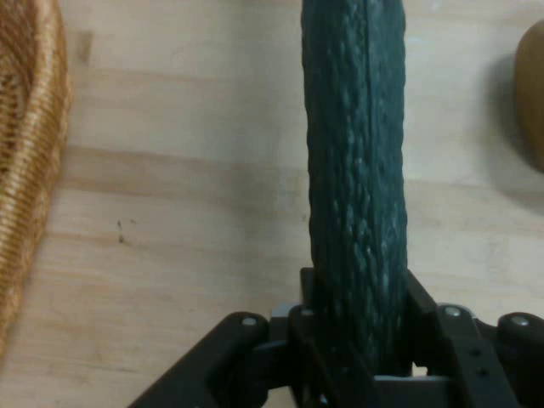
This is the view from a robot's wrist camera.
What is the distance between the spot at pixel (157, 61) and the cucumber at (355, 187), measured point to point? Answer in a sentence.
It's about 17.7 centimetres.
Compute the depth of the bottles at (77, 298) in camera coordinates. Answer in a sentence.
I can't tell, because I don't see any bottles.
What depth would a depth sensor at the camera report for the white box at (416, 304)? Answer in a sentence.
I don't see the white box anywhere in the frame.
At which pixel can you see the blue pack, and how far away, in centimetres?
This photo doesn't show any blue pack.
